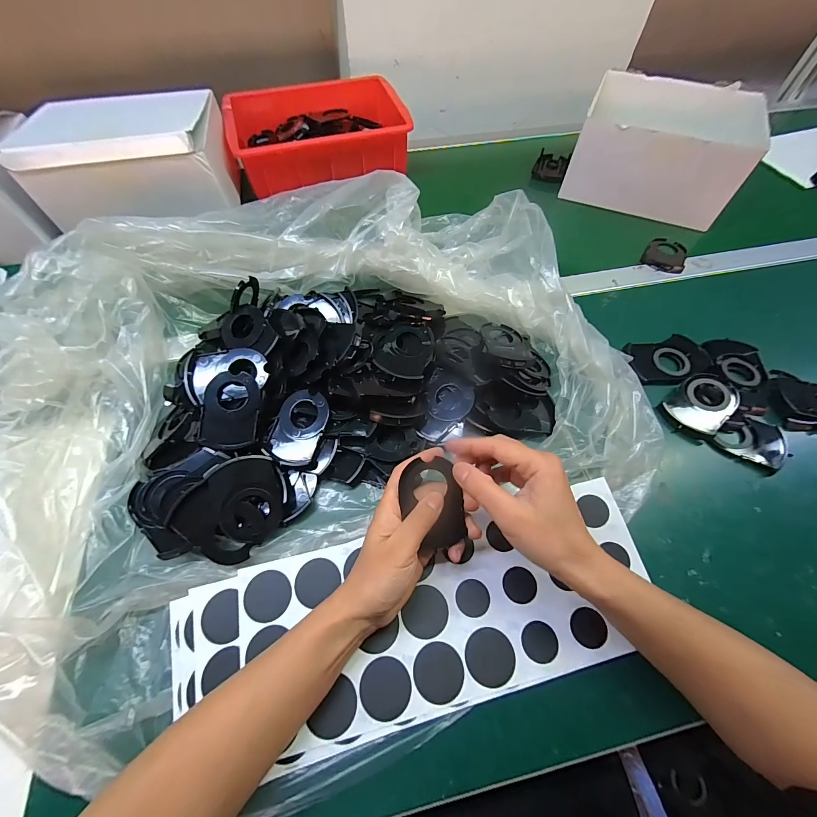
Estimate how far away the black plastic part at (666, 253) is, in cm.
53.9
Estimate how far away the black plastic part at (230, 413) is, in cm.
35.7
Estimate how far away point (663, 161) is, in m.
0.510
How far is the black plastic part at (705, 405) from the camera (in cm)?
39.8
